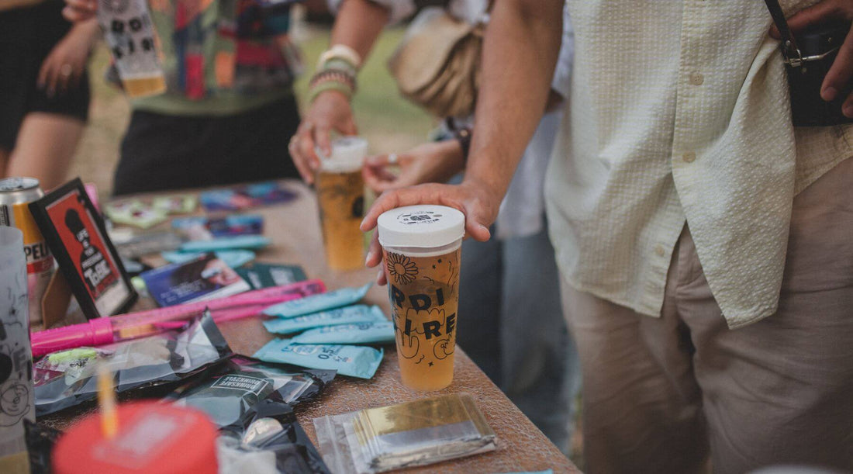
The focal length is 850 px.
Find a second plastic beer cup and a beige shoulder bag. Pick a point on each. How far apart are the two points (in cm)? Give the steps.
Second plastic beer cup: at (423, 288), depth ≈ 82.0 cm
Beige shoulder bag: at (440, 64), depth ≈ 143.3 cm
Gap across the image ≈ 34.2 cm
Depth gap = 143.3 - 82.0 = 61.3 cm
Straight-line distance = √(gap across the image² + depth gap²) = √(34.2² + 61.3²) = 70.2 cm
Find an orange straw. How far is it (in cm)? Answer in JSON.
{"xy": [107, 403], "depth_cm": 57.0}
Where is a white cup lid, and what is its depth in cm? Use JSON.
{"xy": [420, 226], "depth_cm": 80.9}
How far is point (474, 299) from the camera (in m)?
1.655
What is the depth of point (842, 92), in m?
0.867
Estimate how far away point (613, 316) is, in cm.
112.5
